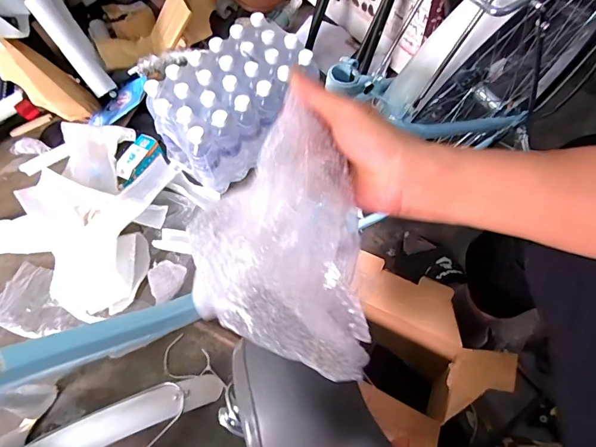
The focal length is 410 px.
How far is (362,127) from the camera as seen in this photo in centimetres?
31.3

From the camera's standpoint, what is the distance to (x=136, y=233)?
942 mm

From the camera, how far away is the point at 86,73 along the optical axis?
40.97 inches

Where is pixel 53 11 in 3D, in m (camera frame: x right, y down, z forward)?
(-0.577, -0.500, 0.958)

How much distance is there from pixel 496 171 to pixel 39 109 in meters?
1.12

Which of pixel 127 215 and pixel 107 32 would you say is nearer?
pixel 127 215

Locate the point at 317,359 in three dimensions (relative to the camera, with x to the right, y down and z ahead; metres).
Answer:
(0.014, 0.096, 0.287)

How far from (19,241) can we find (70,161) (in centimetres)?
23.2

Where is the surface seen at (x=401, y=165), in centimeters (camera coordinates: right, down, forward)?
(7.9, -4.4, 30.9)

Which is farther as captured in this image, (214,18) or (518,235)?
(214,18)

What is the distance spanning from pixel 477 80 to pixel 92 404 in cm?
95.5

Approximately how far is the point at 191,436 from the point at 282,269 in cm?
64.6

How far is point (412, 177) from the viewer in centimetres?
30.9

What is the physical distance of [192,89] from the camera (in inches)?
37.15

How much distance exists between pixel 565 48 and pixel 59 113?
114.5 centimetres

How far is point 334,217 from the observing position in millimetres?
338

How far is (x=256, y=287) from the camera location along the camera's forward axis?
0.855ft

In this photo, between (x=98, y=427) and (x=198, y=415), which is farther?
(x=198, y=415)

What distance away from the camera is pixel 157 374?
840 mm

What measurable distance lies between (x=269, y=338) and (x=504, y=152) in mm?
228

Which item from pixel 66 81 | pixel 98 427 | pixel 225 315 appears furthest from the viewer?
pixel 66 81

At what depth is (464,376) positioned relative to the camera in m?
0.58

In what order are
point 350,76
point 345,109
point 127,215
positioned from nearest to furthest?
point 345,109
point 350,76
point 127,215
